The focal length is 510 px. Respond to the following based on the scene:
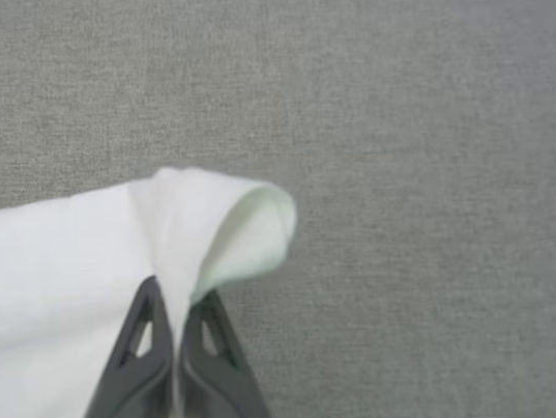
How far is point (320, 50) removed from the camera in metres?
0.235

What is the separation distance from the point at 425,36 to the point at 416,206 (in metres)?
0.084

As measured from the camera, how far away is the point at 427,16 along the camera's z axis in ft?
0.826

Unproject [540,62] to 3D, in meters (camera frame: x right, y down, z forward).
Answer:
(0.110, -0.061, 0.248)

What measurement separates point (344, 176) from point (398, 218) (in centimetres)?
2.5

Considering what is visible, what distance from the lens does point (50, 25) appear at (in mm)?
228

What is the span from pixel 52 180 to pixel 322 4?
0.477 feet

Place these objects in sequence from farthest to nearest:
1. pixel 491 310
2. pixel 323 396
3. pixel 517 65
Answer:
pixel 517 65 → pixel 491 310 → pixel 323 396

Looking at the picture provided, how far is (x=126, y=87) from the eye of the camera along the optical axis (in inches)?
8.47

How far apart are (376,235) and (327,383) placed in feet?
0.190

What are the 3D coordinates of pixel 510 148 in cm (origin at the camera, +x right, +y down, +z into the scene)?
(9.0, -2.3, 22.5)

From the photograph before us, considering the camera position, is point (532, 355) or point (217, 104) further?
point (217, 104)

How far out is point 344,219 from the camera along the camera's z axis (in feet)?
0.661

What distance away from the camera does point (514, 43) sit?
0.251 m

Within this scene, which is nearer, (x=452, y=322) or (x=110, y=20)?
(x=452, y=322)

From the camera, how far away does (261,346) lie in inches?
6.99

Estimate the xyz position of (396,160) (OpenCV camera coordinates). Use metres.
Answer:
(0.045, -0.018, 0.215)

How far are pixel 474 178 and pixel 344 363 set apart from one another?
3.55 inches

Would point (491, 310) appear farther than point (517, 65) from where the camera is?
No

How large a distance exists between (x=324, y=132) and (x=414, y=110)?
3.9 cm

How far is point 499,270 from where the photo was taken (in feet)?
0.662

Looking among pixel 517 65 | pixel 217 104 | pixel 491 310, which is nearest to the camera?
pixel 491 310

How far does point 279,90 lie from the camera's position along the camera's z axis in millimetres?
223
